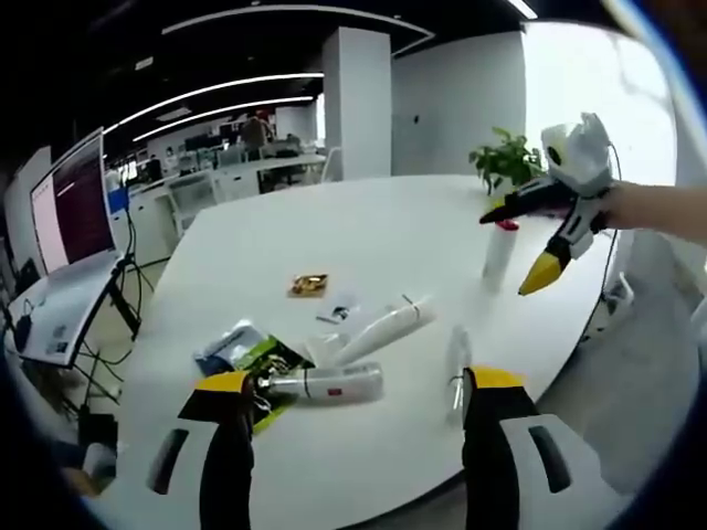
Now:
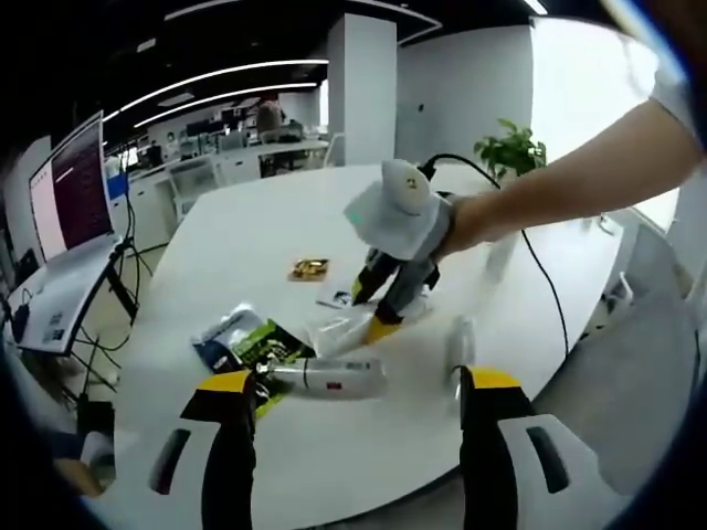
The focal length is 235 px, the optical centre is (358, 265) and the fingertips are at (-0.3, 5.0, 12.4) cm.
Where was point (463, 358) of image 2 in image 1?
[460, 367]
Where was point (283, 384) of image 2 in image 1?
[284, 397]
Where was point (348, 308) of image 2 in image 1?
[347, 322]
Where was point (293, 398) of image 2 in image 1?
[295, 409]
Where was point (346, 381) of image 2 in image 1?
[346, 386]
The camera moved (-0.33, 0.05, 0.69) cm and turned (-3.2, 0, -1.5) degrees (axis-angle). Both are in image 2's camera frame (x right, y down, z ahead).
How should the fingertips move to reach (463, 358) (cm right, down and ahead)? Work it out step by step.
Same point in image 1: (460, 367)
Lens distortion: too large to triangulate
Depth ≈ 23.6 cm
Right of the camera ≈ 12.1 cm
Down from the camera ≈ 10.7 cm
Offset = (right, down, depth) - fingertips = (12.1, 10.7, 23.6) - (-0.3, 5.0, 12.4) = (12.4, 5.7, 11.2) cm
Between the fingers? no
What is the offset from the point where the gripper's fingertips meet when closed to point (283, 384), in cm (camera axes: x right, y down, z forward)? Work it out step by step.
Same point in image 1: (284, 397)
Lens distortion: too large to triangulate
Depth ≈ 23.1 cm
Right of the camera ≈ -8.5 cm
Down from the camera ≈ 13.5 cm
Offset = (right, down, depth) - fingertips = (-8.5, 13.5, 23.1) - (-0.3, 5.0, 12.4) = (-8.2, 8.5, 10.7) cm
Between the fingers? no
